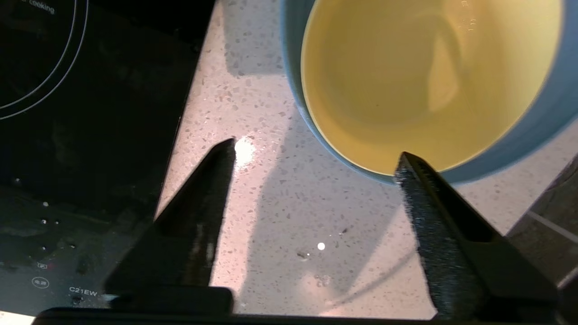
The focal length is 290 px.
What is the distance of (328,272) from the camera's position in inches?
9.92

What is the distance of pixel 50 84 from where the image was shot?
165 mm

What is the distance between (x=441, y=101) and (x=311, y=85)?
0.099 metres

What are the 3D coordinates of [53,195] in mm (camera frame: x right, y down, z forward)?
(-156, 19, 193)

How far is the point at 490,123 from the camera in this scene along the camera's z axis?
159mm

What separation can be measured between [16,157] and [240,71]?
0.487ft

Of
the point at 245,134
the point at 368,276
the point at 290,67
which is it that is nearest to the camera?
the point at 290,67

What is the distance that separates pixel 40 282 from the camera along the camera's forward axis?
0.223 meters

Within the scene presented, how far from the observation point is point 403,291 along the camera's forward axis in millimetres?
272

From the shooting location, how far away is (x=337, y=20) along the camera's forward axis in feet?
0.532

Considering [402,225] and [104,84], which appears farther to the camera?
[402,225]

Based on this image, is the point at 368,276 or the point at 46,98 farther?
the point at 368,276

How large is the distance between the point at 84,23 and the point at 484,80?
22.4cm

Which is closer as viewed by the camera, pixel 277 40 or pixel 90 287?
pixel 277 40

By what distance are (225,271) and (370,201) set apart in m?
0.130

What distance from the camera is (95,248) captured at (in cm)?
21.5

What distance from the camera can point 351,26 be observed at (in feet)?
0.547

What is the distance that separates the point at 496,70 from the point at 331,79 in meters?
0.091

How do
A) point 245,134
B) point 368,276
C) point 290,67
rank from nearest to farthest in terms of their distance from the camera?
point 290,67, point 245,134, point 368,276

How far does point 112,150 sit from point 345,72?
154 mm

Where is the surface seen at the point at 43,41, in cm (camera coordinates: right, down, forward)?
(-13.1, -6.7, 15.6)

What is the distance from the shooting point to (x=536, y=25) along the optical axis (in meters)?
0.136

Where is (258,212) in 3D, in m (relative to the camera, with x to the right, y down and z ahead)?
(-0.021, 0.034, 0.218)
